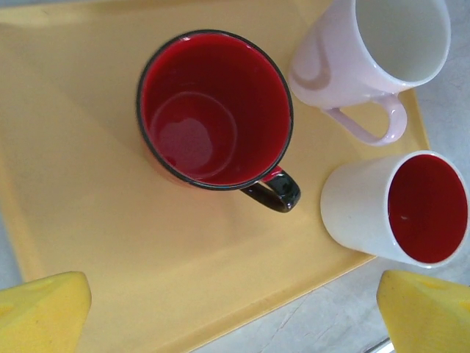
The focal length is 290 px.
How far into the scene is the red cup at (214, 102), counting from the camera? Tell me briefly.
Close to 9.1 inches.
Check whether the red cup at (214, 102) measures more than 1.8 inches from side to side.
Yes
